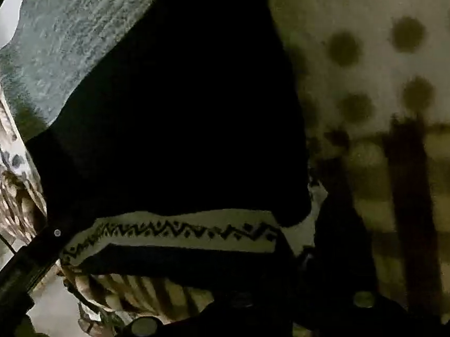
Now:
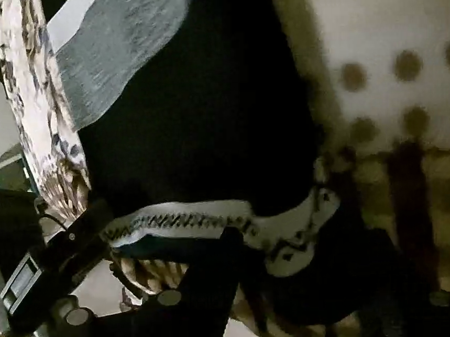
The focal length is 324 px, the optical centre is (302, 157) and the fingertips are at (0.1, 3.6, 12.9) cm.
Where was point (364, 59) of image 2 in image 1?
[358, 29]
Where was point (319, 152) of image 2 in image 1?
[306, 138]
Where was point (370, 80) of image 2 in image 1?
[365, 53]
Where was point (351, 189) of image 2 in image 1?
[342, 176]
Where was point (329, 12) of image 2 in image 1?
out of view
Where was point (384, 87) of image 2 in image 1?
[382, 59]
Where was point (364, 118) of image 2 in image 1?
[358, 95]
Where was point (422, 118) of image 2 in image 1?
[425, 91]
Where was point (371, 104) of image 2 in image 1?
[366, 79]
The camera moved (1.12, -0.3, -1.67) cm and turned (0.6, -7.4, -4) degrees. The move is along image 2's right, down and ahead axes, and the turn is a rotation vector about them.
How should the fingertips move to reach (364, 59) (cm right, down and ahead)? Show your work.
In image 1: (358, 29)
Lens distortion: noticeable, but triangulation still works here
Corrected for the turn = (358, 29) rotated by (-0.6, 7.4, 4) degrees = (411, 35)
Parallax in x = 411 - 364 = 47 px
Pixels from centre = 411 - 302 = 109 px
Depth = (focal length * move right - pixels from centre * move ahead) / parallax = (324 * 1.12 - 109 * (-1.67)) / 47 = (362.88 - (-182.03)) / 47 = 544.91 / 47 = 11.6 cm
Right of the camera ~ 2.3 cm
Down from the camera ~ -3.7 cm
Offset = (right, down, depth) - fingertips = (2.3, -3.7, 11.6) - (0.1, 3.6, 12.9) = (2.2, -7.3, -1.3) cm
Between the fingers? no
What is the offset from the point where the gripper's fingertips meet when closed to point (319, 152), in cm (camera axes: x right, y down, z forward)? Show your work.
In image 1: (306, 138)
Lens distortion: small
Corrected for the turn = (306, 138) rotated by (-0.6, 7.4, 4) degrees = (349, 143)
Parallax in x = 349 - 319 = 30 px
Pixels from centre = 349 - 302 = 47 px
Depth = (focal length * move right - pixels from centre * move ahead) / parallax = (324 * 1.12 - 47 * (-1.67)) / 30 = (362.88 - (-78.49)) / 30 = 441.37 / 30 = 14.7 cm
Right of the camera = (x - centre x) * depth / focal length = (319 - 302) * 14.7 / 324 = 0.8 cm
Down from the camera = (y - centre y) * depth / focal length = (152 - 157) * 14.7 / 324 = -0.2 cm
Offset = (right, down, depth) - fingertips = (0.8, -0.2, 14.7) - (0.1, 3.6, 12.9) = (0.7, -3.8, 1.8) cm
Between the fingers? no
